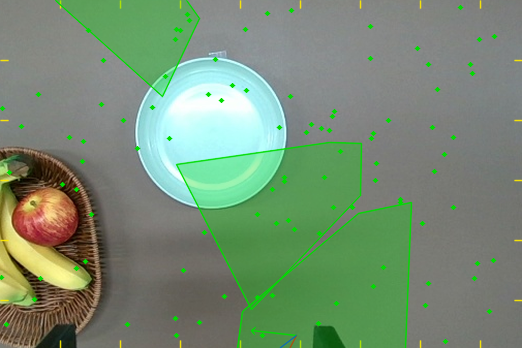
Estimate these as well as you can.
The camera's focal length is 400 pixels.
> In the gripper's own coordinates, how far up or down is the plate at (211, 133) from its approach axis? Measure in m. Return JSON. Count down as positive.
{"down_m": -0.095}
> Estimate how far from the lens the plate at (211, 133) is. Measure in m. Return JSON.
{"value_m": 0.544}
